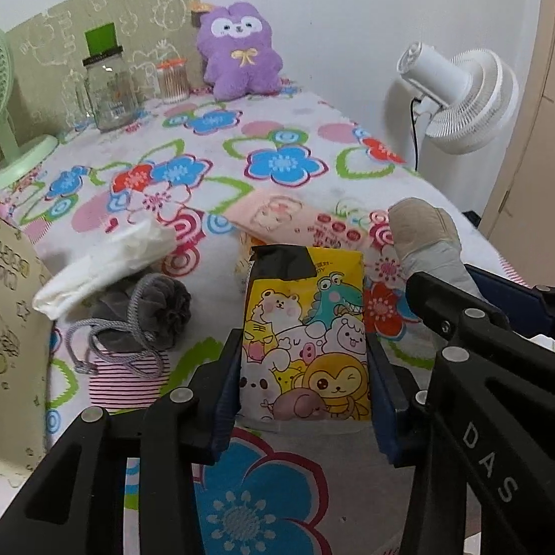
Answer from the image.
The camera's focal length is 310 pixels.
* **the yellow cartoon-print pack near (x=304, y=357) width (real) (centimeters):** 4
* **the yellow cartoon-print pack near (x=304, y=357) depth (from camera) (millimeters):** 101
